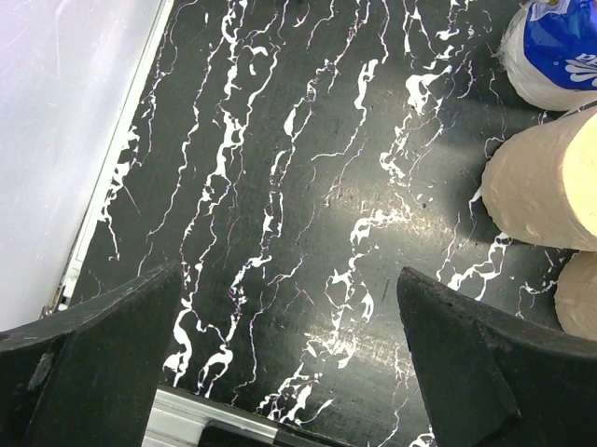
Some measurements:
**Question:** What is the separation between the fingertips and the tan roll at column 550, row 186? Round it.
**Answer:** around 23 centimeters

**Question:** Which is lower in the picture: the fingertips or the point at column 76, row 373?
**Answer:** the point at column 76, row 373

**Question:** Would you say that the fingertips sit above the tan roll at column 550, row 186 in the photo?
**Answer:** no

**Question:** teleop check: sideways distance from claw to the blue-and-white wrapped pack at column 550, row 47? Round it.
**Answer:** right by 20 centimeters

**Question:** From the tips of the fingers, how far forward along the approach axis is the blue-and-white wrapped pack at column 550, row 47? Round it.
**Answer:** around 21 centimeters

